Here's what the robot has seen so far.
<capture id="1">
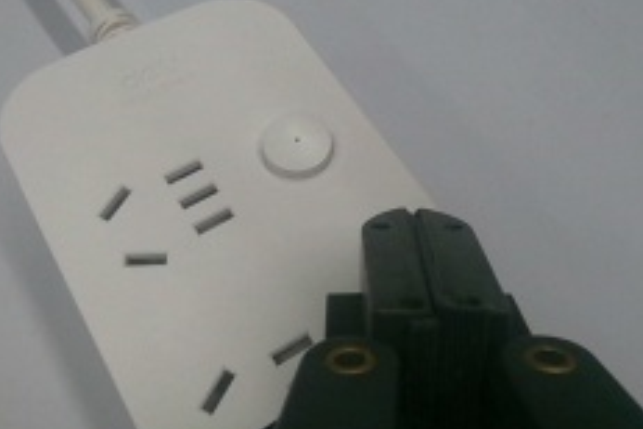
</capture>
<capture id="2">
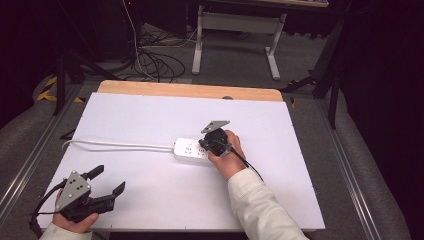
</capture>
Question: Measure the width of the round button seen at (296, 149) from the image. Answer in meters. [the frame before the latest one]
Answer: Roughly 0.015 metres.

